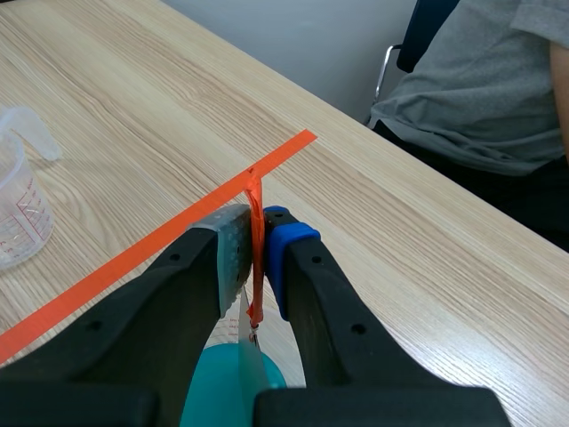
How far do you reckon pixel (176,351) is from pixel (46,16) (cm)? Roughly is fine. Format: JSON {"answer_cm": 63}
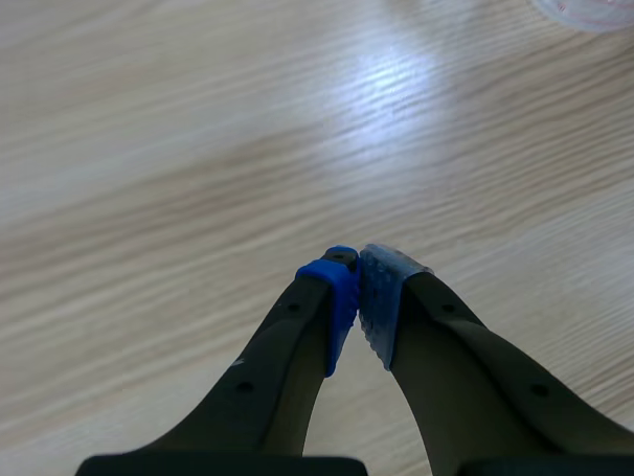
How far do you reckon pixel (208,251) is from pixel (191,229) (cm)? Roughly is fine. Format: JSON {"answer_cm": 1}
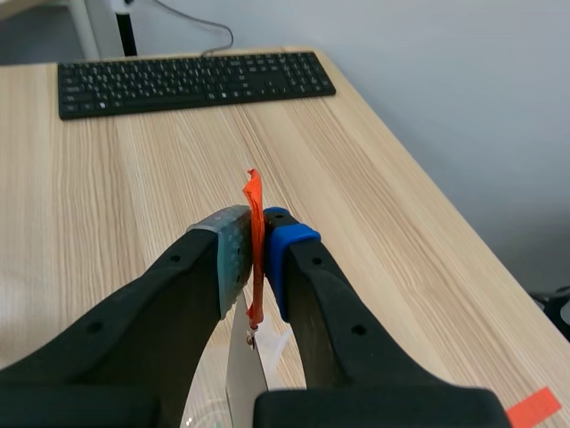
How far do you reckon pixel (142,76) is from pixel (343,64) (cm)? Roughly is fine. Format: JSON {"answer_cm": 38}
